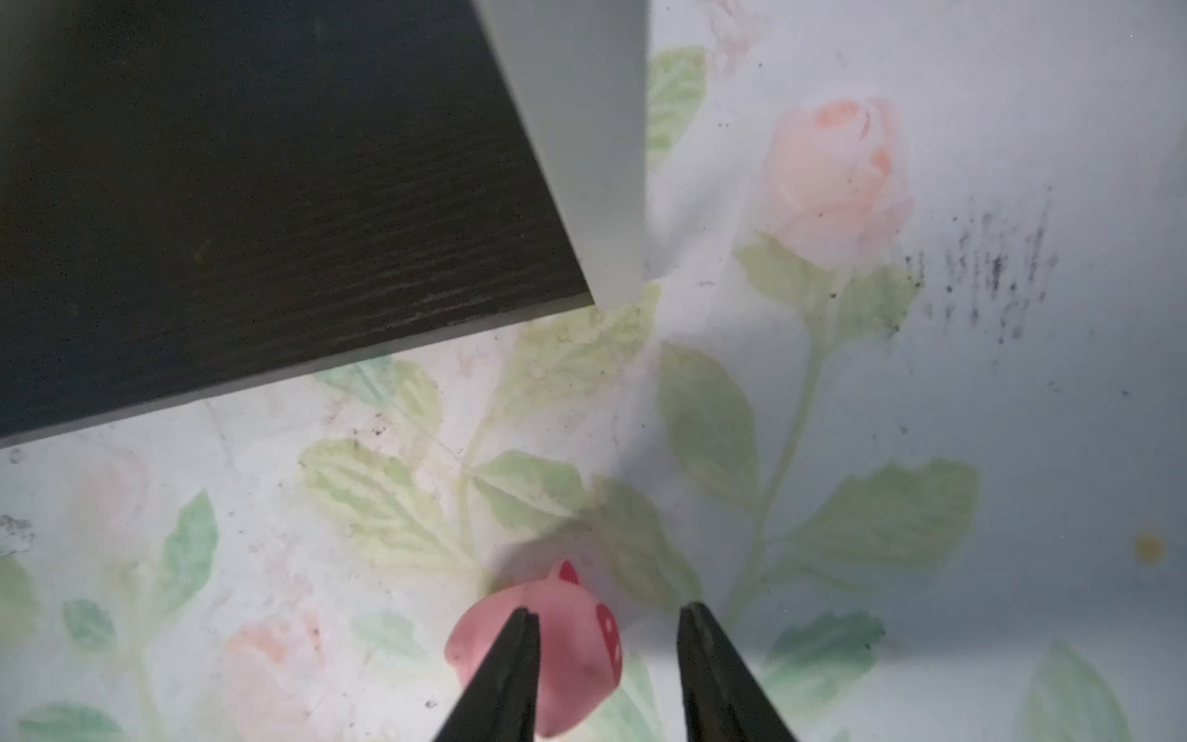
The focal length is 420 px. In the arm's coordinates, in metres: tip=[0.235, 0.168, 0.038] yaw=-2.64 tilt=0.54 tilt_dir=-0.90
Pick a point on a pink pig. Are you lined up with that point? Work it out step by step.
Pink pig: pixel (578, 627)
Where the gripper would land: (600, 621)
Offset right in the image ~ -0.005 m
Offset up in the image ~ -0.001 m
Image right, in the arm's axes = (cos(yaw), sin(yaw)) = (cos(-2.64), sin(-2.64)) = (-0.877, -0.481)
Image up, in the arm's axes = (-sin(yaw), cos(yaw)) = (0.481, -0.877)
Move = offset right * image right + offset up * image up = -0.005 * (-0.877, -0.481) + (-0.001) * (0.481, -0.877) = (0.004, 0.003) m
New position = tip + move = (0.235, 0.168) + (0.004, 0.003) = (0.239, 0.171) m
Distance to move = sqrt(0.004**2 + 0.003**2) = 0.005 m
Lined up (within 0.02 m)? 0.005 < 0.02, so yes
